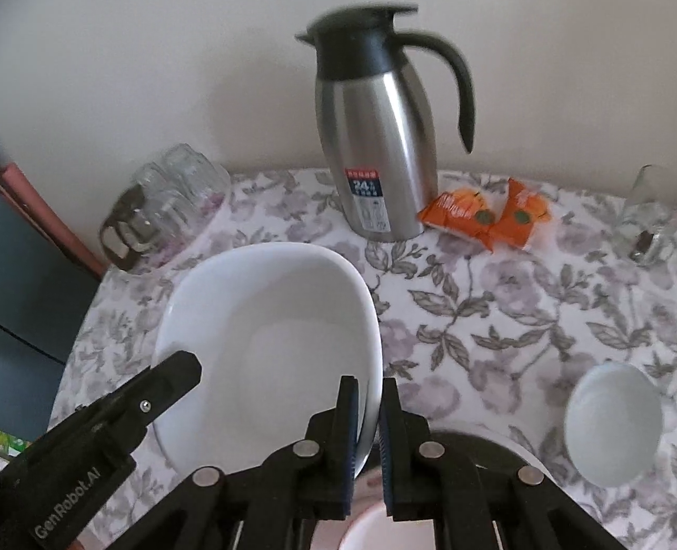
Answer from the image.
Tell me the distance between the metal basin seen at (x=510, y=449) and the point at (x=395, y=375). 14.2 cm.
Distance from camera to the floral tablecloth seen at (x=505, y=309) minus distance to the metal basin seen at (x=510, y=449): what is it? 12.2 cm.
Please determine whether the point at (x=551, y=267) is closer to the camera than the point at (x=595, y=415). No.
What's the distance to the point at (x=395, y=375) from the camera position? 31.3 cm.
